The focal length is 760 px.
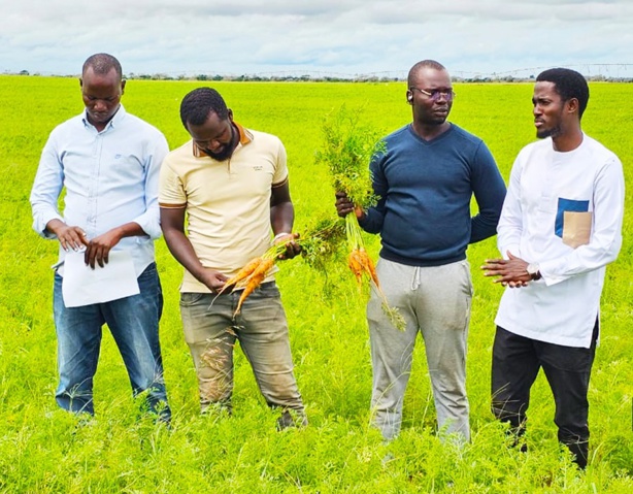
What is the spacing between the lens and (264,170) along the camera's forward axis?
13.0 feet

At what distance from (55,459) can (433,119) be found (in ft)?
7.74

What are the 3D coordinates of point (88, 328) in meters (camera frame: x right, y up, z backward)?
(-1.24, -0.44, -4.13)

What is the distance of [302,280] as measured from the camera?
24.6ft

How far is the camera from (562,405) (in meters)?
3.84

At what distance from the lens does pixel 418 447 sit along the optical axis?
146 inches

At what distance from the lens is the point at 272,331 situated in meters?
4.08

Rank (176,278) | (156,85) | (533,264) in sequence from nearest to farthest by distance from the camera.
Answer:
(533,264), (176,278), (156,85)

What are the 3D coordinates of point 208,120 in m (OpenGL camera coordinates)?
(-0.51, 0.60, -3.64)

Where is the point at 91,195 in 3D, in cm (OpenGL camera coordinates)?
(-119, 27, -404)

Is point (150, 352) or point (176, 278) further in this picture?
point (176, 278)

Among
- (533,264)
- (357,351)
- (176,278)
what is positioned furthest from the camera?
(176,278)

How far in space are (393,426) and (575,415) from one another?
3.15 ft

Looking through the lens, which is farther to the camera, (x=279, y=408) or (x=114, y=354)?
(x=114, y=354)

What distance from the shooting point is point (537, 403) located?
16.4ft

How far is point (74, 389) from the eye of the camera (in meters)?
4.13

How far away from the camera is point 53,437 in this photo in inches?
140

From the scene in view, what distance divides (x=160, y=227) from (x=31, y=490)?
4.71 feet

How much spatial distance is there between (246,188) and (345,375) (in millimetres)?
1808

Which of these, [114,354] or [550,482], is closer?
[550,482]

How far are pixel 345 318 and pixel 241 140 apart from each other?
2.87 metres

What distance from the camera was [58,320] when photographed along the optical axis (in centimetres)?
412

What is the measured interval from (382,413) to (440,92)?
5.72 ft
